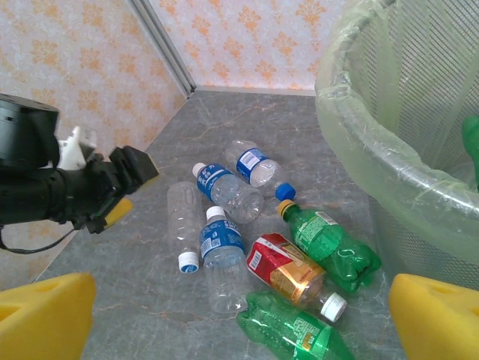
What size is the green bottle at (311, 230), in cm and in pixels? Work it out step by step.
Actual span ≈ 16.1 cm
Edge pixels: (280, 203), (370, 280)
Apparent span = √((370 − 280)² + (280 − 203)²) = 118 px
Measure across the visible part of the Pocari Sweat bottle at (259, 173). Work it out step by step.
Actual span ≈ 5.4 cm
Edge pixels: (251, 184), (271, 159)
Apparent span = √((271 − 251)² + (184 − 159)²) = 32 px
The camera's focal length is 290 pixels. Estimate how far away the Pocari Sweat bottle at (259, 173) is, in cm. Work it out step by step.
Distance from the camera = focal length × actual span ÷ apparent span = 290 × 5.4 ÷ 32 = 48.9 cm
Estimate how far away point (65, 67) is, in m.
0.632
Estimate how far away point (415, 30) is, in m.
0.256
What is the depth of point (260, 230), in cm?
48.1
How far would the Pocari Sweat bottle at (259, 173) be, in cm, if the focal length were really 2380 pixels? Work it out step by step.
Distance from the camera = focal length × actual span ÷ apparent span = 2380 × 5.4 ÷ 32 = 401.6 cm
